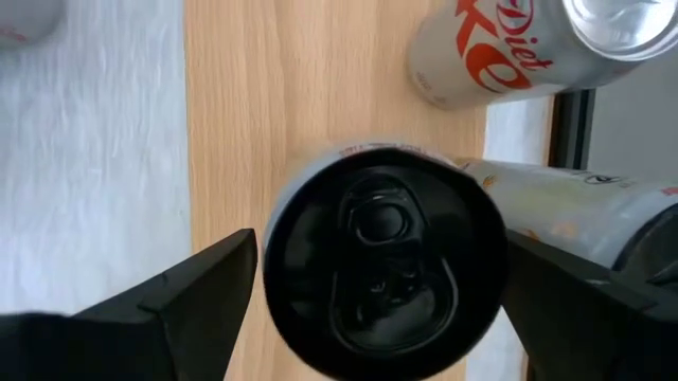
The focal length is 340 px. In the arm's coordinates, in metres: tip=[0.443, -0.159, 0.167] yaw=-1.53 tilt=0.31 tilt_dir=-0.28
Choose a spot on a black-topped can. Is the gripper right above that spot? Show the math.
Black-topped can: at (381, 254)
Going straight down, the gripper lands at: (370, 248)
Gap right in the image ≈ -0.002 m
Gap up in the image ≈ 0.005 m
Image right, in the arm's axes = (cos(yaw), sin(yaw)) = (cos(-1.53), sin(-1.53)) = (0.041, -0.999)
Image up, in the arm's axes = (-sin(yaw), cos(yaw)) = (0.999, 0.041)
Move = gap right × image right + gap up × image up = -0.002 × (0.041, -0.999) + 0.005 × (0.999, 0.041) = (0.005, 0.002) m
Target = tip + move = (0.443, -0.159) + (0.005, 0.002) = (0.448, -0.157) m
Distance to move = √(0.005² + 0.002²) = 0.005 m
Lined up (within 0.02 m)? 0.005 < 0.02, so yes
